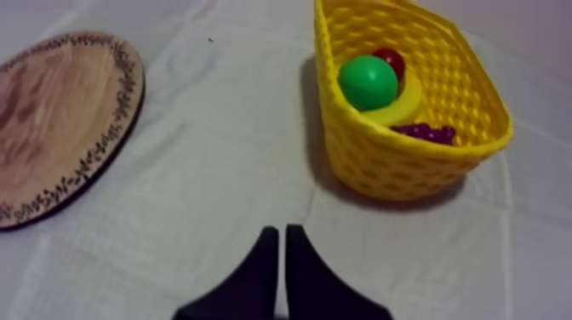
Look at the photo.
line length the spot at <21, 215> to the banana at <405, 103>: 0.416 meters.
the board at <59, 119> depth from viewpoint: 0.307 meters.
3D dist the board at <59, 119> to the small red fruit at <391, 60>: 0.396 meters.
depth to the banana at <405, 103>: 0.346 meters.
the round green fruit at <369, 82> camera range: 0.327 meters.
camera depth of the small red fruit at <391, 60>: 0.369 meters.
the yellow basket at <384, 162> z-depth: 0.242 meters.
